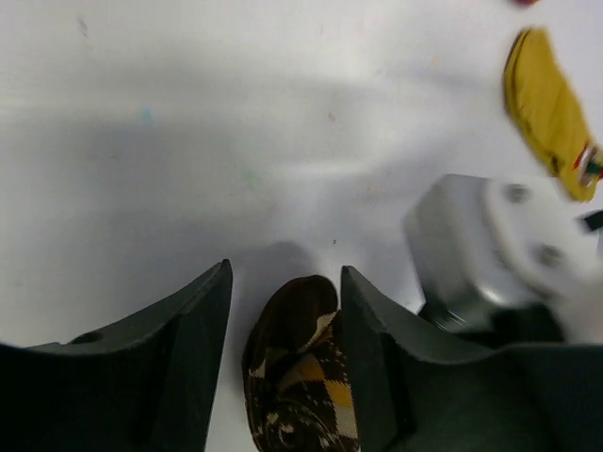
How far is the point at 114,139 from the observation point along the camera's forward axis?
148 mm

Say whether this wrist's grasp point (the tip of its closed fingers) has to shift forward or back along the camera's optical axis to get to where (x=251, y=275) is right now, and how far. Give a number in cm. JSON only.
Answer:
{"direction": "forward", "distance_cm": 5.1}

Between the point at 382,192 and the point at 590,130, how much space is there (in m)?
0.43

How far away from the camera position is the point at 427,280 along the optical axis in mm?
109

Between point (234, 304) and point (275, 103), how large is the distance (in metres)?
0.11

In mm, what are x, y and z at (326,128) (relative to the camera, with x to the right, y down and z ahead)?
(15, -58, 215)

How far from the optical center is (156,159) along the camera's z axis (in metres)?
0.16

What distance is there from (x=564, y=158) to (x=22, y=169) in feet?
1.62

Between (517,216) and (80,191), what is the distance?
15.3 centimetres

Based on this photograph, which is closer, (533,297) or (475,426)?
(475,426)

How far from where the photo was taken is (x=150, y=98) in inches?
6.04

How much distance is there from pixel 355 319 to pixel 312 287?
8.7 centimetres

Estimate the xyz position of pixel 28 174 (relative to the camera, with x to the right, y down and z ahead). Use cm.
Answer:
(-9.9, -2.0, 13.3)

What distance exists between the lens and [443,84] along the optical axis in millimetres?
275

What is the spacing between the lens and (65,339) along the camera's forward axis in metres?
0.15

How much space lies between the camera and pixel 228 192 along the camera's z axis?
0.601 feet

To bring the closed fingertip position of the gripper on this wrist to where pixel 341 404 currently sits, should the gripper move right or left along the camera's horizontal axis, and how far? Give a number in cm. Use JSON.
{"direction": "right", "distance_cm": 2.6}

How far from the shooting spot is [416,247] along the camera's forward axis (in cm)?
11.6

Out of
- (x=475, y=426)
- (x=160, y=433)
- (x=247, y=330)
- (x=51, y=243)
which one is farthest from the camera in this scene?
(x=247, y=330)

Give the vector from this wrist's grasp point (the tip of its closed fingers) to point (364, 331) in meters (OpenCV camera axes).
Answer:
(0.024, 0.011, -0.047)

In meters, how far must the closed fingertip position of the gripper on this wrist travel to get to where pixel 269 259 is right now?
0.06

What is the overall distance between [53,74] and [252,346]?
0.475ft

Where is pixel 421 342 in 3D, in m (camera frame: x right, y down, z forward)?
(0.025, 0.023, 0.074)

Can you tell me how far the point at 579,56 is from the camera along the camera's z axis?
426mm

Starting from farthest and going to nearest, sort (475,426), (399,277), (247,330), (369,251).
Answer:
(399,277) → (369,251) → (247,330) → (475,426)

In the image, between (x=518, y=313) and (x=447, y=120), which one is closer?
(x=518, y=313)
